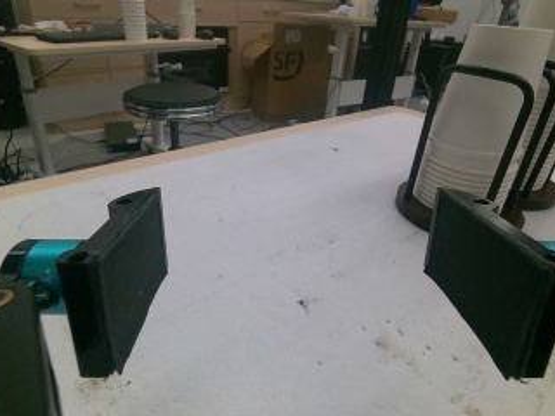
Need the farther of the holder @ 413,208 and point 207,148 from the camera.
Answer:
Ranking the holder @ 413,208 and point 207,148 by depth, the farther comes out as point 207,148.
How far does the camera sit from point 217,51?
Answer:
The range from the camera to point 217,51 is 2691 millimeters.
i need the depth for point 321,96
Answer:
The picture puts point 321,96 at a depth of 2812 millimeters.
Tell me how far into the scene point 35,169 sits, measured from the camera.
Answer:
The range from the camera to point 35,169 is 1690 millimeters.
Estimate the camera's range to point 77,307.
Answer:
In camera coordinates, point 77,307 has a depth of 68 millimeters.
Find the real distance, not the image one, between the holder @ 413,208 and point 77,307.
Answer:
The straight-line distance between the holder @ 413,208 and point 77,307 is 301 millimeters.
